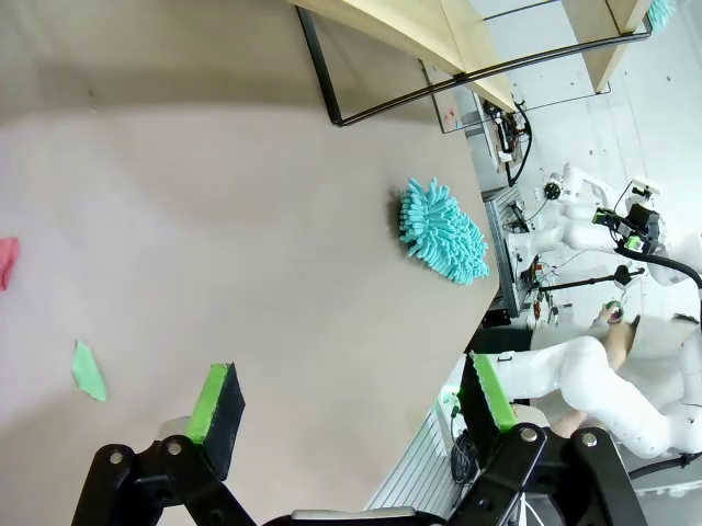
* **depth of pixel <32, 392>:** 15 centimetres
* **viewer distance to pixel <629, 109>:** 257 centimetres
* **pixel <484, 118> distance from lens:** 163 centimetres
